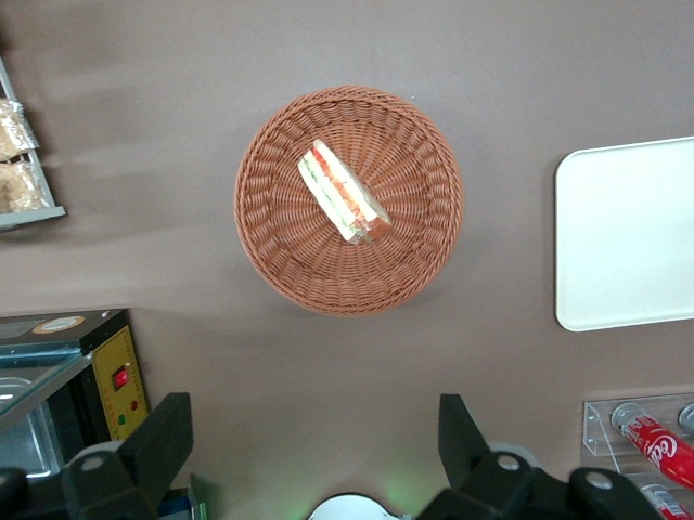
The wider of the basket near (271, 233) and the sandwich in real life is the basket.
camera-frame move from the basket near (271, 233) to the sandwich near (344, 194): 103 millimetres right, 38 millimetres up and 100 millimetres back
